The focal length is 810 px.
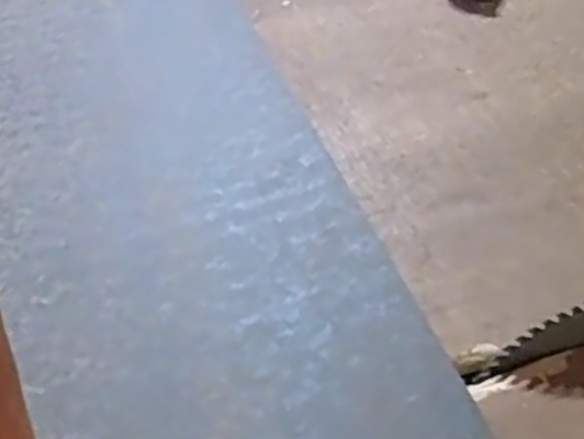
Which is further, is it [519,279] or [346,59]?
[346,59]

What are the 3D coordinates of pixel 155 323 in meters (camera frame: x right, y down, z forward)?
(-0.089, 0.067, 0.544)

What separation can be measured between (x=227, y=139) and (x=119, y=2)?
34.5cm

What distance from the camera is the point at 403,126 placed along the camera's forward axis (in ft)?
2.243

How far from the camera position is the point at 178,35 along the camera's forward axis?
867 millimetres

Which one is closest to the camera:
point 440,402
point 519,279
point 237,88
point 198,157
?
point 440,402

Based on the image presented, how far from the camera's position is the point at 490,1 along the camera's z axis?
0.809m

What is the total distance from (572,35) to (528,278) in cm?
32.6

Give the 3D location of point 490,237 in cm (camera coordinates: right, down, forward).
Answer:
(13.9, 1.2, 56.6)

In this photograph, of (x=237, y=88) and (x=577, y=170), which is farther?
(x=237, y=88)

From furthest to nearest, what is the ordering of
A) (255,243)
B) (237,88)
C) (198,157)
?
(237,88) > (198,157) > (255,243)

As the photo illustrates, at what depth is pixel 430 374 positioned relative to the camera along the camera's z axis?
477mm

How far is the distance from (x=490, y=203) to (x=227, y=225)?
0.638 ft

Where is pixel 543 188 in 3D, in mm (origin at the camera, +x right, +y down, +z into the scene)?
(187, -24, 598)

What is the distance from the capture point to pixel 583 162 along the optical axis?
61.5 cm

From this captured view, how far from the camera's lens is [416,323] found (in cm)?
50.5

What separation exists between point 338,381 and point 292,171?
20.6 cm

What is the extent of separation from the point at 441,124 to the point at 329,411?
301 mm

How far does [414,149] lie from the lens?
0.659m

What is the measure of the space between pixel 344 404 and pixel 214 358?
0.090 meters

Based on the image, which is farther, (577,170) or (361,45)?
(361,45)

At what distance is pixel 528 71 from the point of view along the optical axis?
719 millimetres

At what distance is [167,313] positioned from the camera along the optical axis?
21.64 inches
